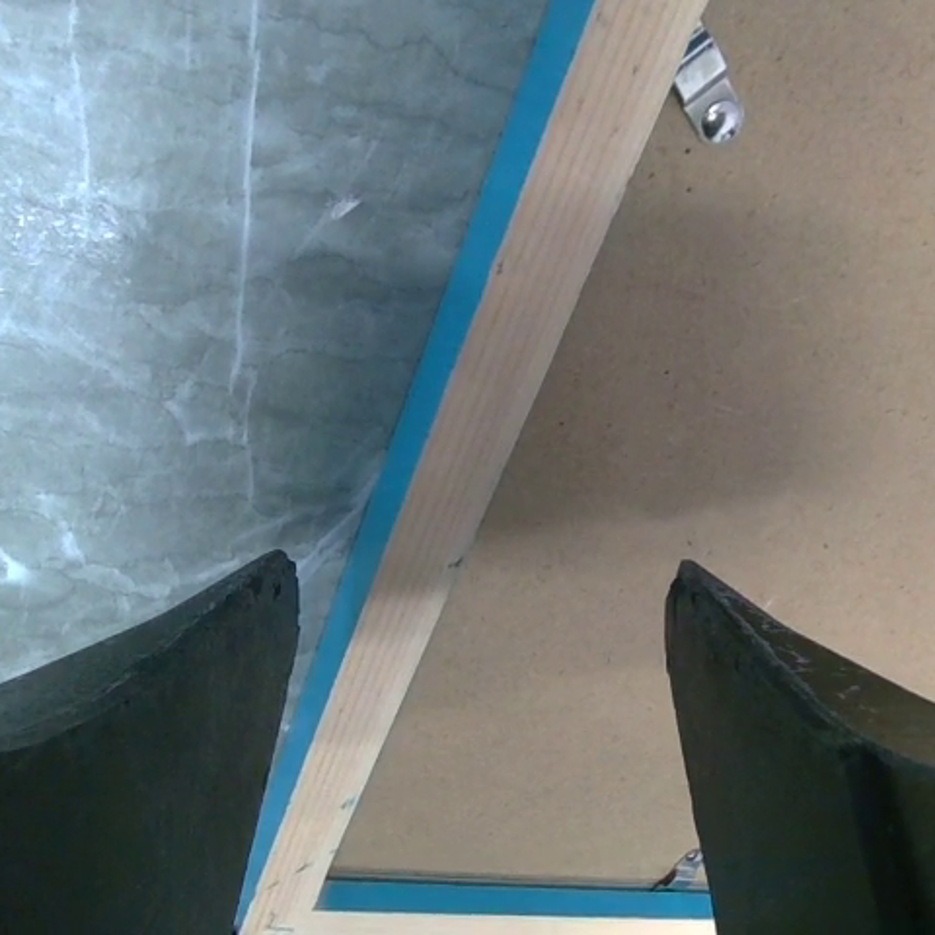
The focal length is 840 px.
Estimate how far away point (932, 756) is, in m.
0.066
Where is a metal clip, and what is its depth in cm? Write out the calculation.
Position in the image: (704, 88)
Edges: (687, 47), (727, 140)
Apparent size = √((727 − 687)² + (140 − 47)²) = 101 px
Physical size ≈ 1.5 cm
Depth = focal length × physical size ÷ apparent size = 840 × 1.5 ÷ 101 = 12.5 cm
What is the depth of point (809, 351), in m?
0.156
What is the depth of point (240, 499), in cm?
15.7
